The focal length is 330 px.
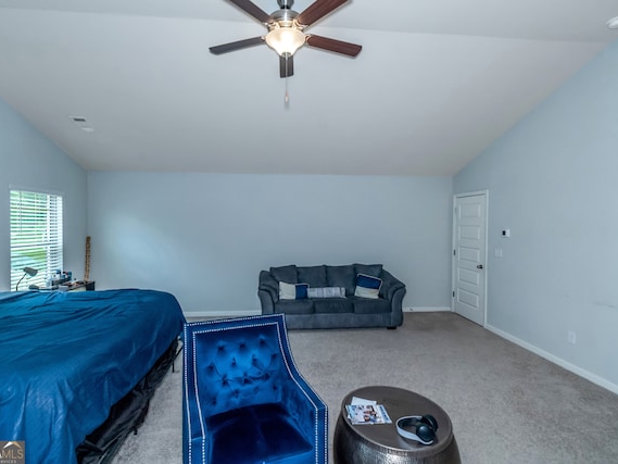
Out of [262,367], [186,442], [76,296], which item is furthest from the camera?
[76,296]

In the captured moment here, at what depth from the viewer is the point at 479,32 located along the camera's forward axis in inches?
119

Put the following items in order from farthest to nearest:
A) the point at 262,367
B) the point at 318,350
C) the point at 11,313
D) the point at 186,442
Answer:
the point at 318,350 → the point at 11,313 → the point at 262,367 → the point at 186,442

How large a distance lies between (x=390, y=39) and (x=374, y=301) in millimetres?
3365

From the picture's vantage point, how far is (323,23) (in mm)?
2860

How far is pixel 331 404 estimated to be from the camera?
112 inches

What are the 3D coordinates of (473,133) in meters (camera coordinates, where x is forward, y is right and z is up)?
(4.60, 2.27, 1.37)

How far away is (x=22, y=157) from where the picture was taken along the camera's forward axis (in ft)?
13.1

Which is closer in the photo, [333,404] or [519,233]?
[333,404]

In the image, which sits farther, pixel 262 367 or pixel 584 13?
pixel 584 13

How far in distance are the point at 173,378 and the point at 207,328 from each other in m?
1.70

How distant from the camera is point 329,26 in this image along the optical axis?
2.91 metres

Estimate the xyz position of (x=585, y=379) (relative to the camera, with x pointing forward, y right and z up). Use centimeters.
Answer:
(338, 280, -149)

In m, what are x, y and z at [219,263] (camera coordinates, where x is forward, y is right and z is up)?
(5.58, -1.52, -0.54)

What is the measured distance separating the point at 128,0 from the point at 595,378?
541 cm

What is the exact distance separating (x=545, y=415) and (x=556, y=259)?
6.16 feet

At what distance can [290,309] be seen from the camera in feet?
15.6

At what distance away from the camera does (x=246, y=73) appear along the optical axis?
3.45m

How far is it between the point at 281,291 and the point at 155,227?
2399 millimetres

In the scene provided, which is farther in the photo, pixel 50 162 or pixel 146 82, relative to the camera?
pixel 50 162

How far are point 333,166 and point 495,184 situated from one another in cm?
241

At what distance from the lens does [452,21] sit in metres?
2.84

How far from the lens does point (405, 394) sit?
7.01ft
